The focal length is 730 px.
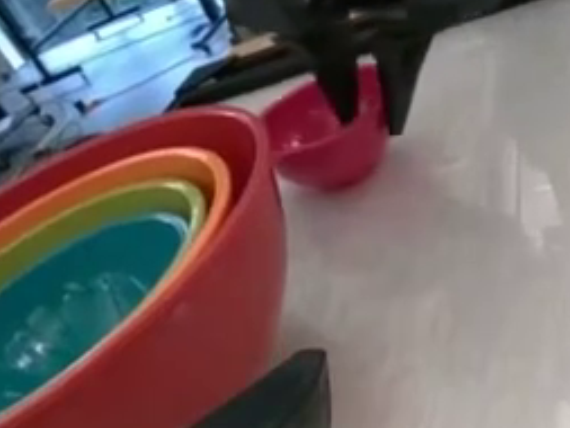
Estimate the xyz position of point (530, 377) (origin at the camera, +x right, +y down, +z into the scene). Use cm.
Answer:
(10.3, 6.9, 29.2)

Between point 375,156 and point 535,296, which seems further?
point 375,156

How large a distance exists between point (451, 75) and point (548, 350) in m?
0.351

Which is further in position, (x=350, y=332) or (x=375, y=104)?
(x=375, y=104)

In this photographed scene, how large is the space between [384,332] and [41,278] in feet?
0.666

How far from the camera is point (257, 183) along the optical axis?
314mm

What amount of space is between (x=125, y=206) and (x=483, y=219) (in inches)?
7.95

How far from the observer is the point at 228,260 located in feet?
0.955

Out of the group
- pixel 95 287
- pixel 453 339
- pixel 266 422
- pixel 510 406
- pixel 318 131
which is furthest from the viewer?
pixel 318 131

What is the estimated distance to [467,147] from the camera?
19.12 inches

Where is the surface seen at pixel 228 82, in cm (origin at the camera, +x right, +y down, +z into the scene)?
(-5.6, -14.0, 81.0)

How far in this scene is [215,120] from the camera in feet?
1.339

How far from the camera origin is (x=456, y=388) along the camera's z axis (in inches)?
12.14

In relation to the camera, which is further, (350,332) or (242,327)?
(350,332)

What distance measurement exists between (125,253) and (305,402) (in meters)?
0.353

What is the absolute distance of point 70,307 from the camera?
17.09 inches

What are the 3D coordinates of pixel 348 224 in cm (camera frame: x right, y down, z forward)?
(4.2, 0.7, 47.6)

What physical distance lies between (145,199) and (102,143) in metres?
0.053

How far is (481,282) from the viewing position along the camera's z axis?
361mm

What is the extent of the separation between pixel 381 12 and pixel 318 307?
0.172 meters

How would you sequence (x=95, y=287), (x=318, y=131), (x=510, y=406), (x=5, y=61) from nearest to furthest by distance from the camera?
(x=510, y=406), (x=95, y=287), (x=318, y=131), (x=5, y=61)

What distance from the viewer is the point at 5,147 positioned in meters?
4.459

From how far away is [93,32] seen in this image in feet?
18.329
